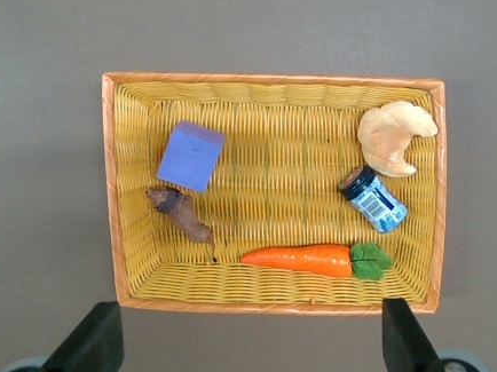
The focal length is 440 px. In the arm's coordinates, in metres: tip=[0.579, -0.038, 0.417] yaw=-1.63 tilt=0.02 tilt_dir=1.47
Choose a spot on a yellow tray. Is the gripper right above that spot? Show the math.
Yellow tray: at (110, 200)
Going straight down, the gripper lands at: (279, 154)
Gap right in the image ≈ -0.196 m
Gap up in the image ≈ -0.044 m
Image right, in the arm's axes = (cos(yaw), sin(yaw)) = (cos(-1.63), sin(-1.63)) = (-0.059, -0.998)
Image up, in the arm's axes = (-sin(yaw), cos(yaw)) = (0.998, -0.059)
Move = gap right × image right + gap up × image up = -0.196 × (-0.059, -0.998) + (-0.044) × (0.998, -0.059) = (-0.032, 0.198) m
Goal = tip + move = (0.579, -0.038) + (-0.032, 0.198) = (0.547, 0.160) m
Distance to move = √((-0.032)² + 0.198²) = 0.201 m
Lined up (within 0.02 m)? 0.201 ≥ 0.02, so no
